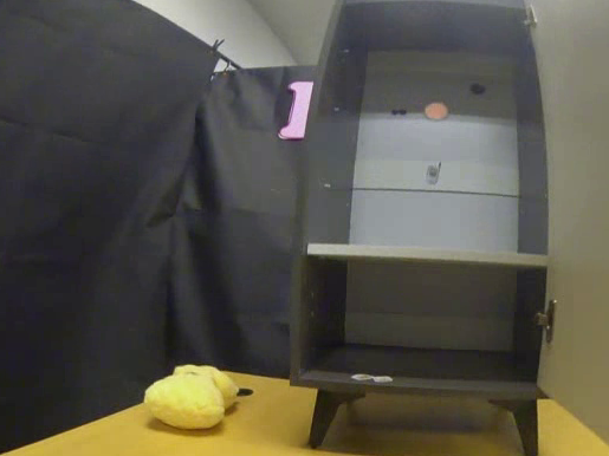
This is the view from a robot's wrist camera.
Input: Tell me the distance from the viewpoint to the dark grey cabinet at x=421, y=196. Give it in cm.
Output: The distance between the lens and the dark grey cabinet at x=421, y=196 is 76.5 centimeters.
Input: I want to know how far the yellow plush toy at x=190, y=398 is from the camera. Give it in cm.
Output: The range from the camera to the yellow plush toy at x=190, y=398 is 53.2 centimeters.
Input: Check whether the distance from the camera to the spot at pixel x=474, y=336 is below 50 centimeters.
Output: no
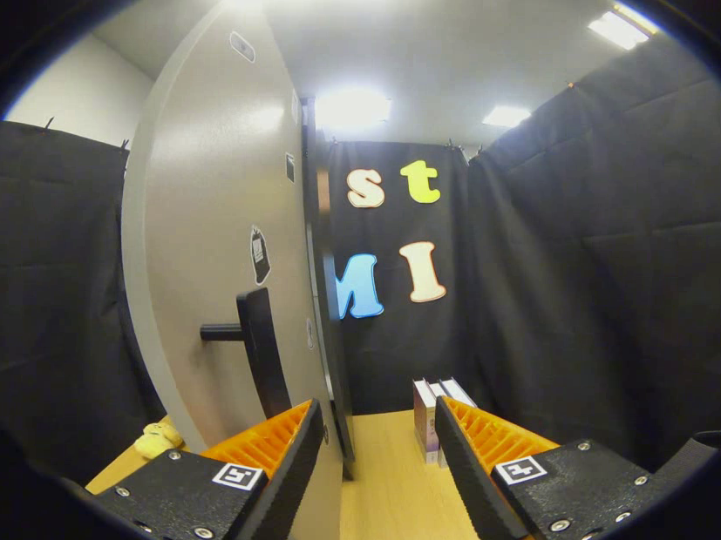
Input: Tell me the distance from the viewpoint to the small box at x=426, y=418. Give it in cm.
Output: The distance between the lens and the small box at x=426, y=418 is 54.7 centimeters.
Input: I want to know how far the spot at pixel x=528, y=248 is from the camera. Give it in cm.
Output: The range from the camera to the spot at pixel x=528, y=248 is 91.3 centimeters.
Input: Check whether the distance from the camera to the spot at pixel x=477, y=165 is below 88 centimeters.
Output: no
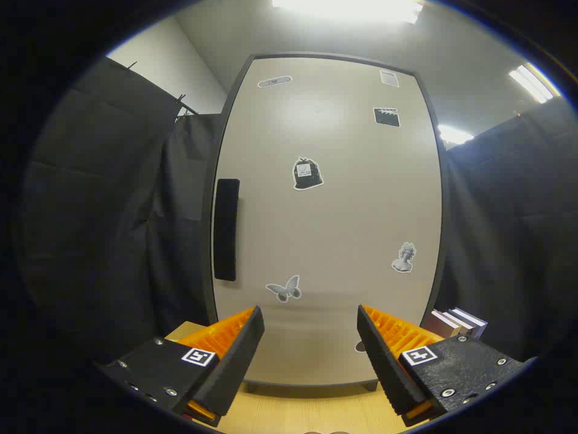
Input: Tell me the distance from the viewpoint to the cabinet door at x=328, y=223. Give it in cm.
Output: The distance between the lens and the cabinet door at x=328, y=223 is 26.0 centimeters.
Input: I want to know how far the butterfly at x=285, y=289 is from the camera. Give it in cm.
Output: The range from the camera to the butterfly at x=285, y=289 is 26.2 centimeters.
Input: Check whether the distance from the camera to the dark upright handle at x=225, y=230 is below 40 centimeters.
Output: yes
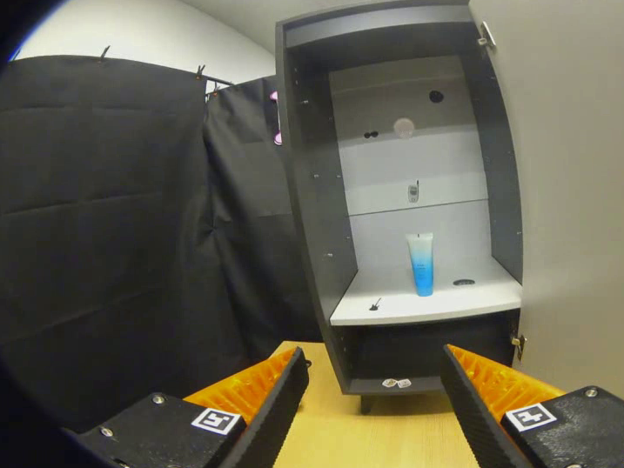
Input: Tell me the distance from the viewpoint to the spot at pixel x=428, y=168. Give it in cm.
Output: The distance between the lens and the spot at pixel x=428, y=168 is 60.7 centimeters.
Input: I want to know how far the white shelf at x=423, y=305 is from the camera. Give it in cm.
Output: The range from the camera to the white shelf at x=423, y=305 is 44.5 centimeters.
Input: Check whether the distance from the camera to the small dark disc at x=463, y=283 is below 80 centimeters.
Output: yes
